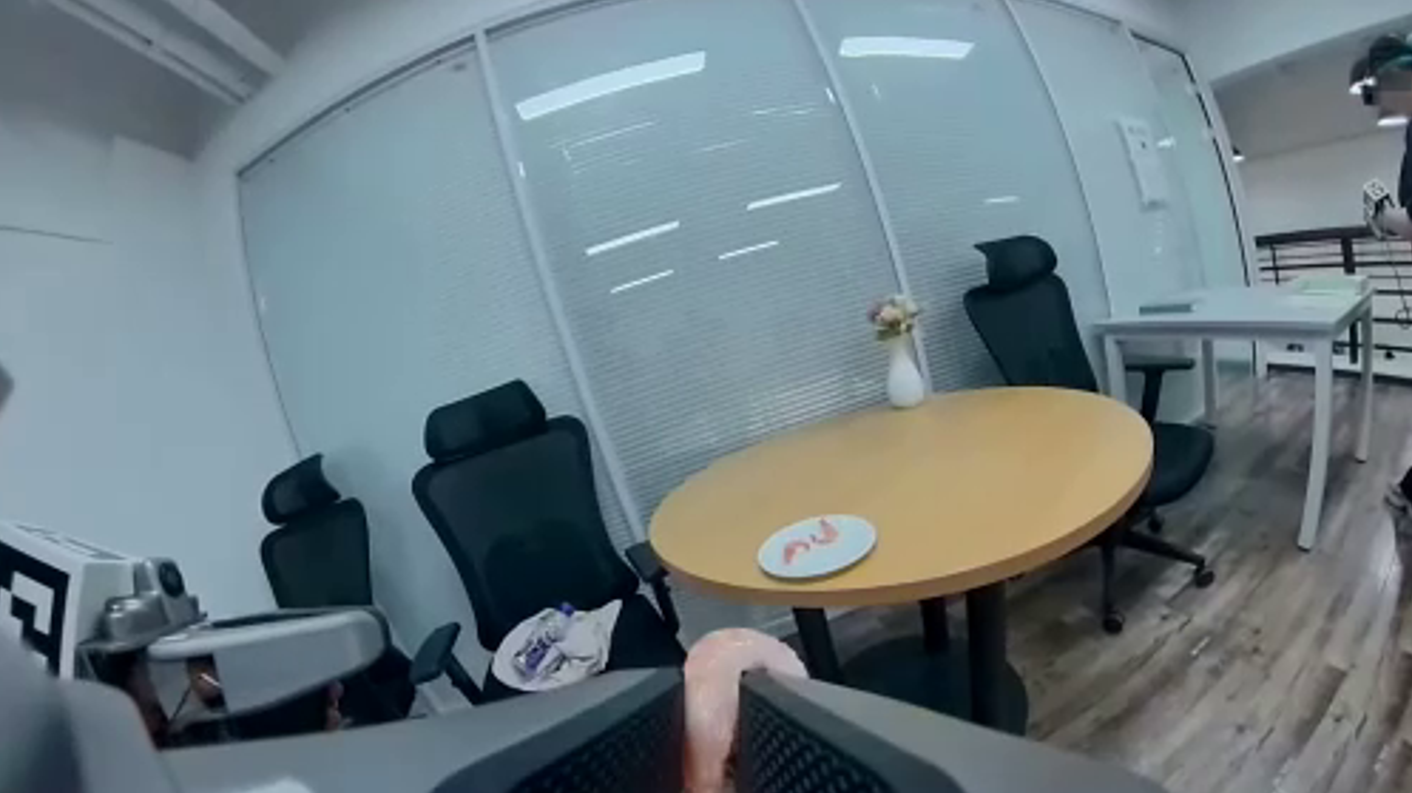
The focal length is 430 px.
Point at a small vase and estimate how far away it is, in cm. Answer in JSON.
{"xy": [899, 356], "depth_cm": 110.0}
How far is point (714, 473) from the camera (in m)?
1.082
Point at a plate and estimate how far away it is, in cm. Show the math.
Pixel: (819, 544)
Opposite edges: (756, 560), (876, 536)
Size in pixels = sqrt((876 - 756)^2 + (560 - 536)^2) = 122 px
Real size ≈ 15.3 cm
Distance from the camera = focal length * real size / size in pixels = 430 * 15.3 / 122 = 53.9 cm
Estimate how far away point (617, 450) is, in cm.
130.0
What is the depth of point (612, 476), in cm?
129.9
